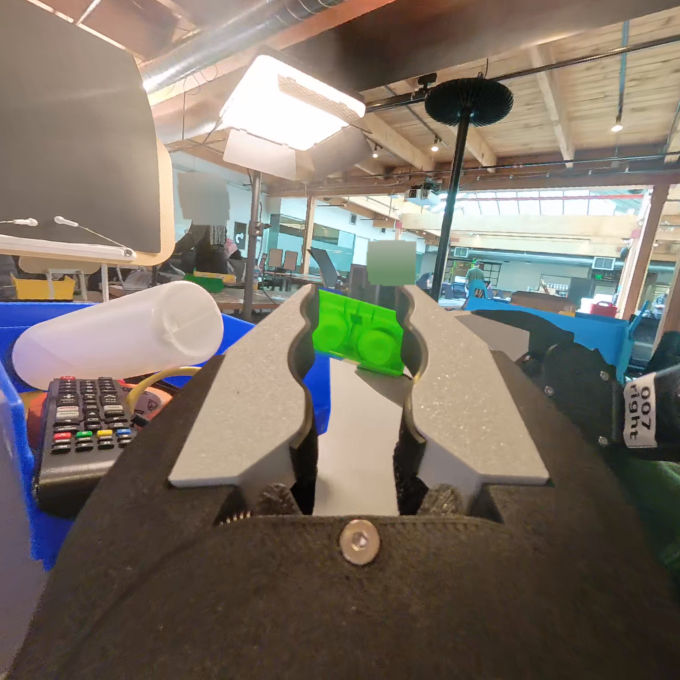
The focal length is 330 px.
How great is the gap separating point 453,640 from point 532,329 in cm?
20.0

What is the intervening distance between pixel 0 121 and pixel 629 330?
1186 mm

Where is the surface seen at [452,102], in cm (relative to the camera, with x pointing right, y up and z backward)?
(52.6, 111.0, -142.7)

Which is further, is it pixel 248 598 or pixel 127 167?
pixel 127 167

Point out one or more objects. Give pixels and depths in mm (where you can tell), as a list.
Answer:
- translucent white bottle [115,336]: 277 mm
- yellow cable [153,379]
- black remote control [83,432]: 198 mm

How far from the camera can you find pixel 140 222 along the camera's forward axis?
558 millimetres

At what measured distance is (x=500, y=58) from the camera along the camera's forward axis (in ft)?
9.845

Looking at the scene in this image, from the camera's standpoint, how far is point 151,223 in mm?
570

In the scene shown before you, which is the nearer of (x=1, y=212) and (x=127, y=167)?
(x=1, y=212)

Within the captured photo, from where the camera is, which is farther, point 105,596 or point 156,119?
point 156,119

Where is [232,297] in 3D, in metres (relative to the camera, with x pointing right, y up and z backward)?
(-0.708, 0.306, -2.261)

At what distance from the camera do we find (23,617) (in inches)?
6.94

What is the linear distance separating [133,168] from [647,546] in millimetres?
711

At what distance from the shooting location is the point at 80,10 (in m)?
3.042

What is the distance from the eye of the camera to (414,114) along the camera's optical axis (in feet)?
14.560

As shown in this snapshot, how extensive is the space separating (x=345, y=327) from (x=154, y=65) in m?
4.331

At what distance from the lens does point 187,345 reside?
0.917ft

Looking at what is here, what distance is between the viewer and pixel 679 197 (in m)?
4.309
